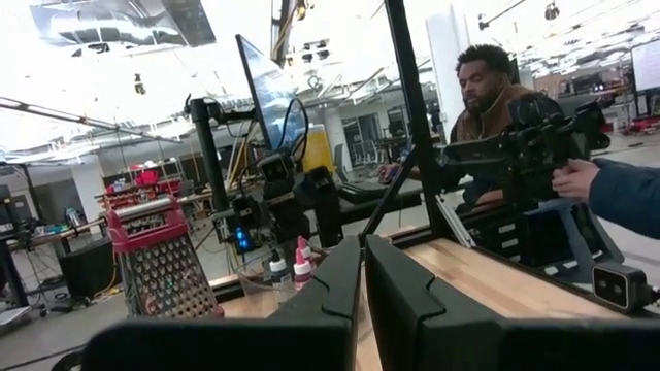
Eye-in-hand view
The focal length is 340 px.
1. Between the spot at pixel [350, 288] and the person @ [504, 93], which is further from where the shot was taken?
I think the person @ [504, 93].
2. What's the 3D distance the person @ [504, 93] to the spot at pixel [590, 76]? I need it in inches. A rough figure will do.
Straight line: 146 in.
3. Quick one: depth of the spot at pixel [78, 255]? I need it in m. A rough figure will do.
The depth is 3.66 m.
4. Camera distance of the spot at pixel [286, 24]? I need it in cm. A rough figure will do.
350 cm from the camera.
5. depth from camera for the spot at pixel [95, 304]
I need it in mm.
Looks like 3672 mm.
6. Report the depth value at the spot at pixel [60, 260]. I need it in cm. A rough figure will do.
The spot at pixel [60, 260] sits about 365 cm away.
